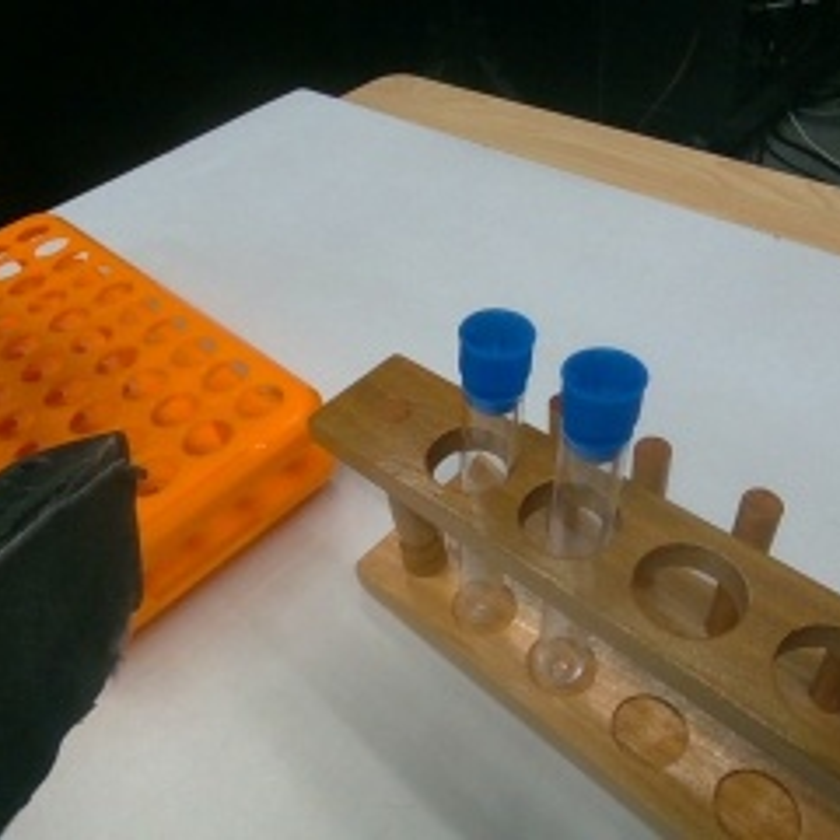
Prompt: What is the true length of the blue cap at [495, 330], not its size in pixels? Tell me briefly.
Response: Somewhere around 0.022 metres.

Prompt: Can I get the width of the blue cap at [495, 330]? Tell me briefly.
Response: Close to 0.014 metres.

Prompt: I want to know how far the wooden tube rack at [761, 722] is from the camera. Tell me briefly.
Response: About 0.135 metres from the camera.

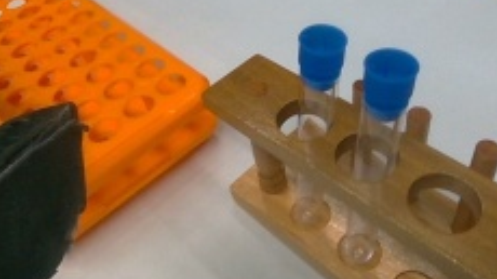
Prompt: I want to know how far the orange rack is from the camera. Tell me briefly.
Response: About 0.313 metres from the camera.

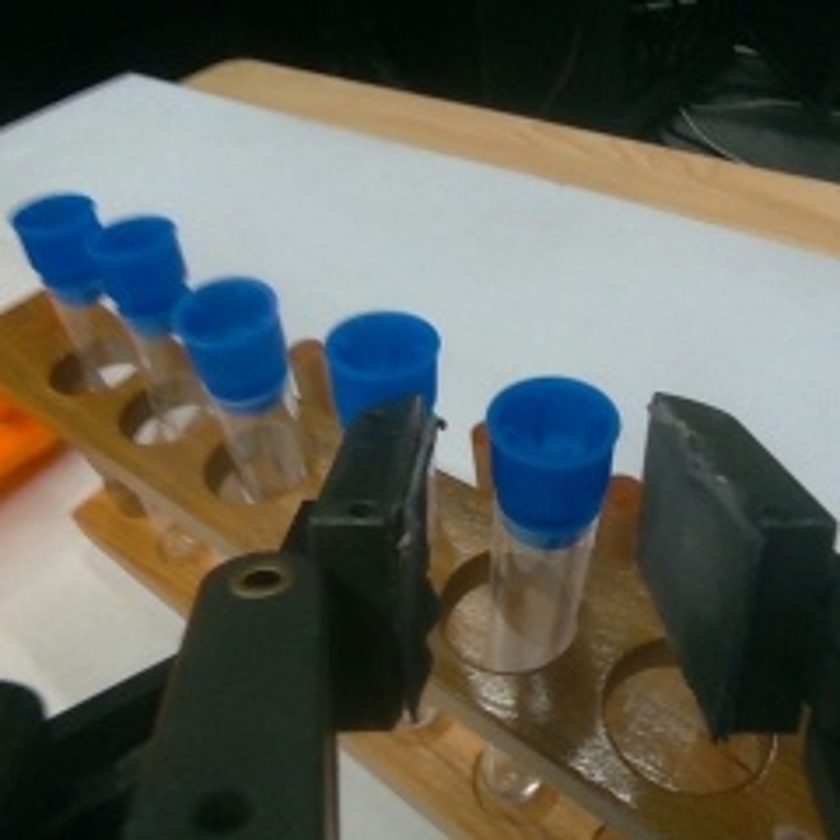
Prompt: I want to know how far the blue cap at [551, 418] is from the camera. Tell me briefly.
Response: About 0.084 metres from the camera.

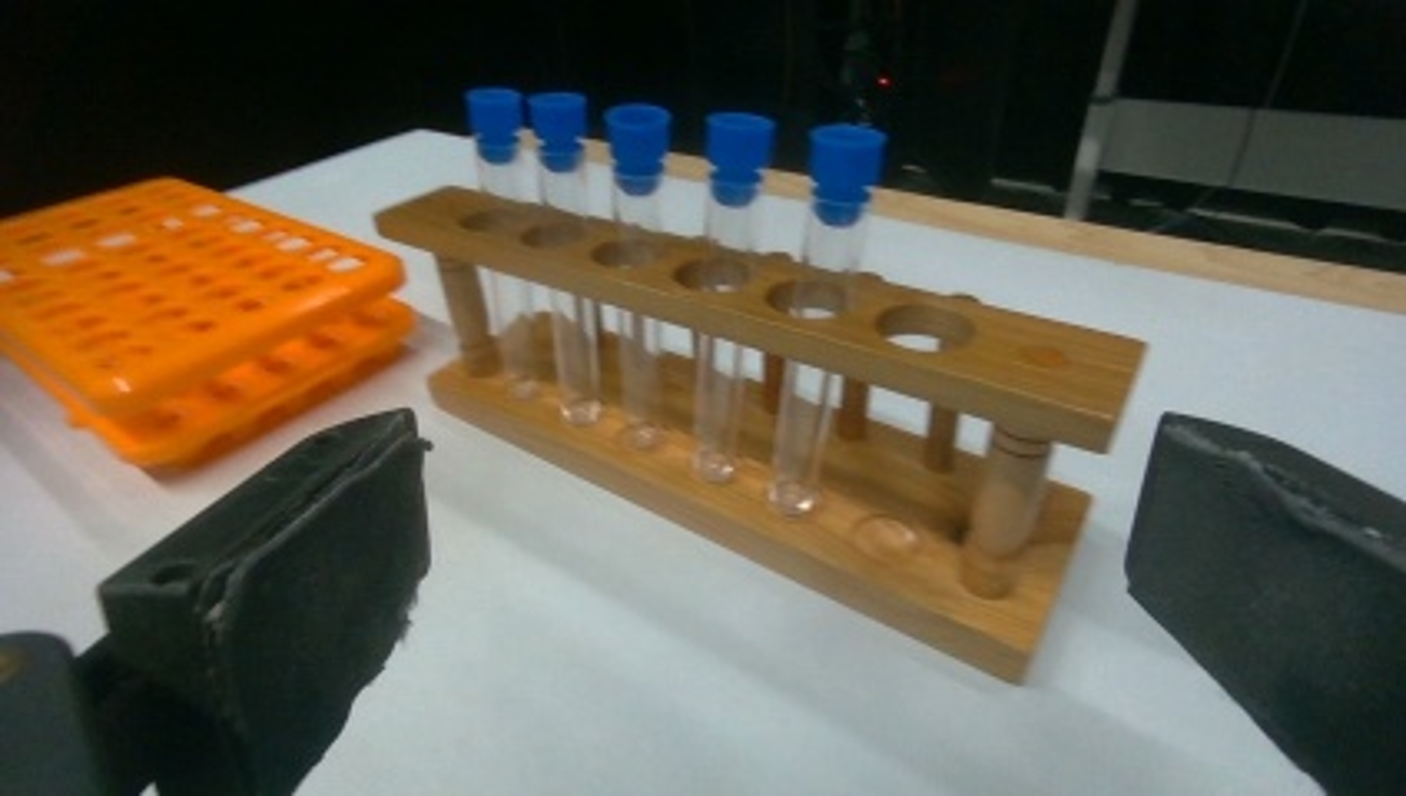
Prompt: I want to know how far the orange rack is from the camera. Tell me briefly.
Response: About 0.282 metres from the camera.

